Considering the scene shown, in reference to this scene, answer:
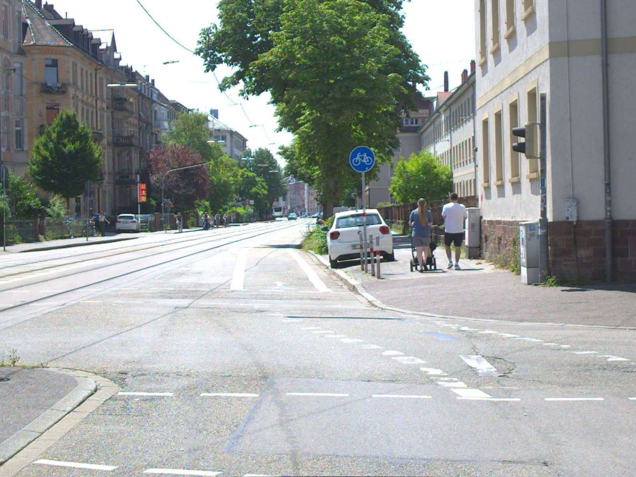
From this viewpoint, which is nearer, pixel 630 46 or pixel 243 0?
pixel 630 46

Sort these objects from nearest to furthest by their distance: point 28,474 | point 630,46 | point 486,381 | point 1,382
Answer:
point 28,474, point 1,382, point 486,381, point 630,46

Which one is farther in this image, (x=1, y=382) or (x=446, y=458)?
(x=1, y=382)

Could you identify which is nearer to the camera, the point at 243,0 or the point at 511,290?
the point at 511,290

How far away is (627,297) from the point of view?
69.3ft

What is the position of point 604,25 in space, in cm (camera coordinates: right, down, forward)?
(483, -356, 2291)

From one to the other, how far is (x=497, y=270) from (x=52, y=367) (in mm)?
17728

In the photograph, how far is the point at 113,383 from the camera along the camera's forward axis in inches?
468

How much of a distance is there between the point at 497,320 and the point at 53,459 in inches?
469

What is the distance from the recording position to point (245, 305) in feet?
72.8

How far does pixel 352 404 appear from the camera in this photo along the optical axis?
420 inches

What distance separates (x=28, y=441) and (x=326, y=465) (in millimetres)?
2084

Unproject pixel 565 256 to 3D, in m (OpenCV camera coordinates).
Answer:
(4.22, 0.30, 23.21)

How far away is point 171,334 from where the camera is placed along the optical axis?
55.2 ft

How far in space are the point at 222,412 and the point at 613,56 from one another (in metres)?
14.4

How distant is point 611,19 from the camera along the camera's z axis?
2283 centimetres

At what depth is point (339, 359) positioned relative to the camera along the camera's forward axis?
14.0 meters

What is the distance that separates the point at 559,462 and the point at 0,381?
523 cm

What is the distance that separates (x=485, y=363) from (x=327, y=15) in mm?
40083

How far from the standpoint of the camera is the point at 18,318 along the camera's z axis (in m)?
19.1

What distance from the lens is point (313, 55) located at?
51005mm

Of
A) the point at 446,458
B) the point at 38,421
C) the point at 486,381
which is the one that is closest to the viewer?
the point at 446,458

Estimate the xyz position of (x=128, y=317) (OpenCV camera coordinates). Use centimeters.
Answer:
(-266, 110, 1914)
